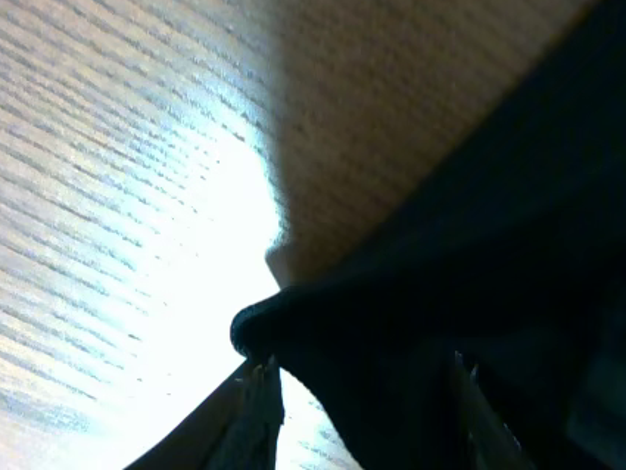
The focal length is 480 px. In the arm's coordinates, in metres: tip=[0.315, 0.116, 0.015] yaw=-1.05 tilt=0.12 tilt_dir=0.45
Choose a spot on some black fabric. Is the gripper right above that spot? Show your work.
Black fabric: pixel (594, 224)
Where the gripper would land: (360, 303)
Error right in the image ≈ 0.055 m
Error up in the image ≈ 0.022 m
Image right, in the arm's axes = (cos(yaw), sin(yaw)) = (cos(-1.05), sin(-1.05)) = (0.498, -0.867)
Image up, in the arm's axes = (-sin(yaw), cos(yaw)) = (0.867, 0.498)
Move = error right · image right + error up · image up = 0.055 · (0.498, -0.867) + 0.022 · (0.867, 0.498) = (0.046, -0.037) m
Goal = tip + move = (0.315, 0.116) + (0.046, -0.037) = (0.361, 0.079) m
Distance to move = √(0.046² + (-0.037)²) = 0.059 m
Lined up (within 0.02 m)? 0.059 ≥ 0.02, so no
